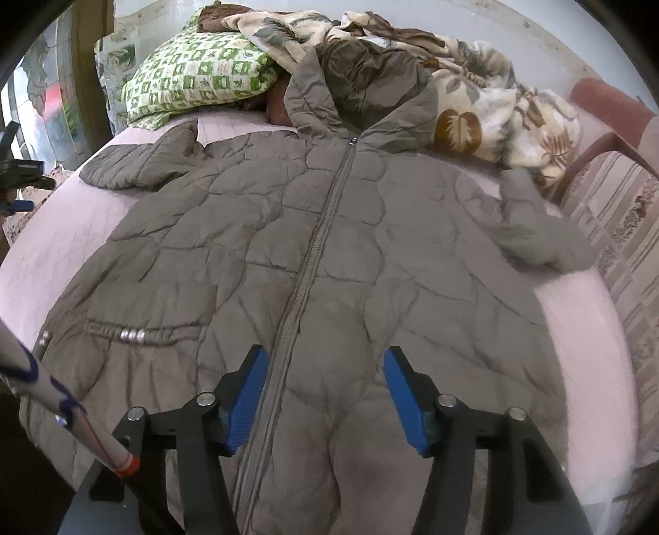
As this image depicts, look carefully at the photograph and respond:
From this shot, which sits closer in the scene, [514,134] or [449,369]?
[449,369]

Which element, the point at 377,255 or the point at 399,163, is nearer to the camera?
the point at 377,255

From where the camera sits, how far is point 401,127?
369 mm

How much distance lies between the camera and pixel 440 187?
337 millimetres

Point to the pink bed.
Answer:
[576, 329]

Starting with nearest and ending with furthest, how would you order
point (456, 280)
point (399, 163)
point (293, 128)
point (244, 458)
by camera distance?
point (244, 458) → point (456, 280) → point (399, 163) → point (293, 128)

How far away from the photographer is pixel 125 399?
12.9 cm

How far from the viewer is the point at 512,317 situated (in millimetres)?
191

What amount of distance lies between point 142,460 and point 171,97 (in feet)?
2.447

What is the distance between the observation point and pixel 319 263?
21.8 cm

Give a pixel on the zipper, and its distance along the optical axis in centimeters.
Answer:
(317, 255), 22.3 centimeters

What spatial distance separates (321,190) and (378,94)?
0.980 ft

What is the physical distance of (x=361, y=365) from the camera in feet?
0.545

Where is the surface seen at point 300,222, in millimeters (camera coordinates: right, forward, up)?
(-25, 252, 63)

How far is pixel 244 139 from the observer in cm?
38.0

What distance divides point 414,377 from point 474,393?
0.353ft

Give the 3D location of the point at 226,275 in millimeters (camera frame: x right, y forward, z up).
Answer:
(-83, 200, 7)

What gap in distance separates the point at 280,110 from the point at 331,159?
0.330m

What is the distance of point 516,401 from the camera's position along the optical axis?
14.2 centimetres
